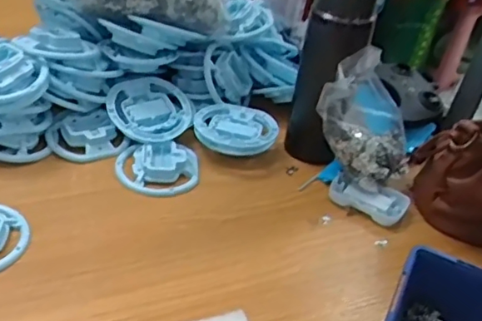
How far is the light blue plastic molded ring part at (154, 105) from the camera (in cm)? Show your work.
Edge pixels: (106, 109), (192, 110)
Actual span ≈ 11.1 cm
Span in pixels = √((192 − 106)² + (110 − 109)²) = 86 px
Focal length ≈ 540 px
Depth = focal length × actual span / span in pixels = 540 × 11.1 / 86 = 69.7 cm
